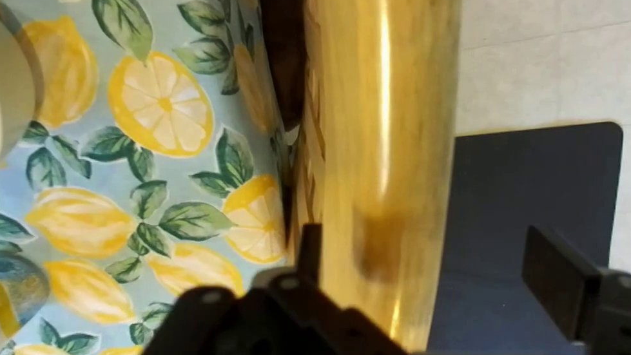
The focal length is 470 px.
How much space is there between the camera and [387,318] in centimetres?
14.6

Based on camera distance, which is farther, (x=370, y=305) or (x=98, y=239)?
(x=98, y=239)

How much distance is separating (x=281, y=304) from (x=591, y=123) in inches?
45.37

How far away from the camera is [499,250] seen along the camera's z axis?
4.122ft

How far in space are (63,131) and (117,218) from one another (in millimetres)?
80

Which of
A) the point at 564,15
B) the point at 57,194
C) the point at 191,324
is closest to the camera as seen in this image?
the point at 191,324

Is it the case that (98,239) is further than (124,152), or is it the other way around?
(98,239)

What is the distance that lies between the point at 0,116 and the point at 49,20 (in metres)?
0.081

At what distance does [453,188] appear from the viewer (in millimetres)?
1191

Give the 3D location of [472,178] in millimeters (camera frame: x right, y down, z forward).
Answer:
(394, 2, 1168)

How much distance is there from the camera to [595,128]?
1059 millimetres

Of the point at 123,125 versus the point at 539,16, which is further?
the point at 539,16

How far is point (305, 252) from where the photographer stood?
13.7cm

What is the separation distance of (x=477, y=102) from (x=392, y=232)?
1.021 m

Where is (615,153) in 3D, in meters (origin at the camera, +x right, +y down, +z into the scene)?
(0.704, -0.058, 1.076)

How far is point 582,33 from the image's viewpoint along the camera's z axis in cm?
98.1

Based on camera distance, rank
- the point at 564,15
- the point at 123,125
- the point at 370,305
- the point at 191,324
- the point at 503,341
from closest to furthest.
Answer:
the point at 191,324 → the point at 370,305 → the point at 123,125 → the point at 564,15 → the point at 503,341

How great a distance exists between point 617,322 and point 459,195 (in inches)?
45.21

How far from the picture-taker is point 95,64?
1.133 feet

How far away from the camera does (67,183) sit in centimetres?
39.4

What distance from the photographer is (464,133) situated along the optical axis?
3.666 ft

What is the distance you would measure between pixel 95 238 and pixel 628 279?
1.322 feet

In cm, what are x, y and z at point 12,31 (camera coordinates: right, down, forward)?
(-21.0, -10.1, 34.4)
